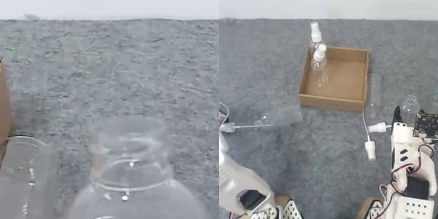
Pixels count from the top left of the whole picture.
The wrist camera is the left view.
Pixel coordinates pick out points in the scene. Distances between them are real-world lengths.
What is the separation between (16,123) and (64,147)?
0.147ft

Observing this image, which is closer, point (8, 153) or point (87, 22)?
point (8, 153)

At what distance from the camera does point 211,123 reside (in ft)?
1.164

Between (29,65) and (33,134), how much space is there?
3.70 inches

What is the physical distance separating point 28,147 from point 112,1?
0.241 meters

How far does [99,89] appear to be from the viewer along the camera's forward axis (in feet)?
1.273

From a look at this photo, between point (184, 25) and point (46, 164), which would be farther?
point (184, 25)

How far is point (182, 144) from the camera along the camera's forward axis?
334 millimetres

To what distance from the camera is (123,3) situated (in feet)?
1.573

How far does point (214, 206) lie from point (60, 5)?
279 millimetres

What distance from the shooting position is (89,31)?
464 mm

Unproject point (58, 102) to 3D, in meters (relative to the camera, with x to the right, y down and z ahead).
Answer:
(-0.041, -0.005, 0.373)

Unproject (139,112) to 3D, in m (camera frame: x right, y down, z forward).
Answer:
(0.024, 0.002, 0.365)

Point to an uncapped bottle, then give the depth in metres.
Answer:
(132, 207), 0.130 metres

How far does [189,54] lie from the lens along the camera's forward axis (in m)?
0.435

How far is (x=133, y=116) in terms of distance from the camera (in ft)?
1.185

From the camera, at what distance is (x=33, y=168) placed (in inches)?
11.28
